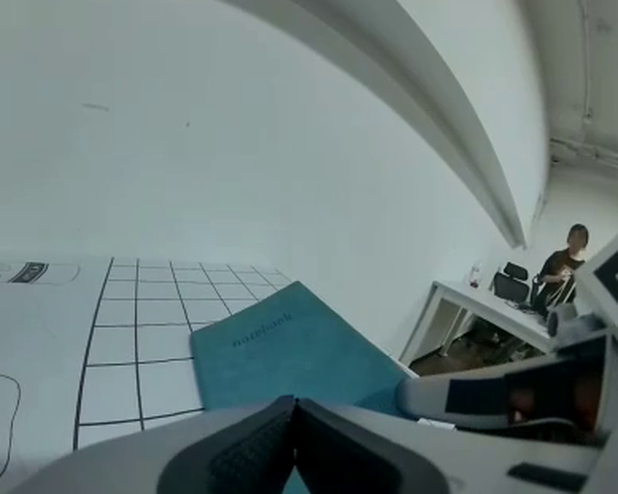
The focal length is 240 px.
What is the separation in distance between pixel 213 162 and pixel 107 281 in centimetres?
30.9

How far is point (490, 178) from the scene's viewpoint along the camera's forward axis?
4.493 feet

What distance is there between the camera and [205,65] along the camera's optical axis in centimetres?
40.5

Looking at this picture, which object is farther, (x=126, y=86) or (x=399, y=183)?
(x=399, y=183)

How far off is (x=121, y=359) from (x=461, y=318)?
2.698m

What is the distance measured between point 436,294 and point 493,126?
37.25 inches

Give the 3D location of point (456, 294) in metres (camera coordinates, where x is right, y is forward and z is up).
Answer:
(0.862, 1.266, -0.256)

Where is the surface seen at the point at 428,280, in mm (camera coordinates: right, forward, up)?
(676, 1282, -176)

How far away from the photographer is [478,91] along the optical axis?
0.746 metres

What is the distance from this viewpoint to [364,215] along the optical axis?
797 millimetres

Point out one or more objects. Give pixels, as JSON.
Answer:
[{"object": "notebook", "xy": [278, 348]}]

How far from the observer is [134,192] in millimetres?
396

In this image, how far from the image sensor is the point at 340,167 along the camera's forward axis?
67.8cm

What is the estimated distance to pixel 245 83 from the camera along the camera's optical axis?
1.515 ft

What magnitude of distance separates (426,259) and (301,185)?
876 mm

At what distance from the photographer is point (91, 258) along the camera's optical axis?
14.13 inches

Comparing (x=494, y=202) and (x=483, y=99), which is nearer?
(x=483, y=99)

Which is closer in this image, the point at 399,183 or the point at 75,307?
the point at 75,307
